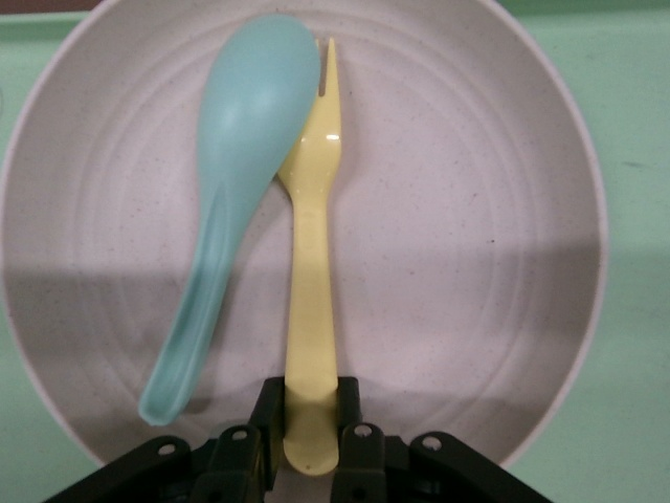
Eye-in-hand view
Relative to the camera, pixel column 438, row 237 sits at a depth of 0.158 m.
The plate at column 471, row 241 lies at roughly 0.157 m from the camera.
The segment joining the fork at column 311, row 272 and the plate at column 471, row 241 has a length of 0.063 m.
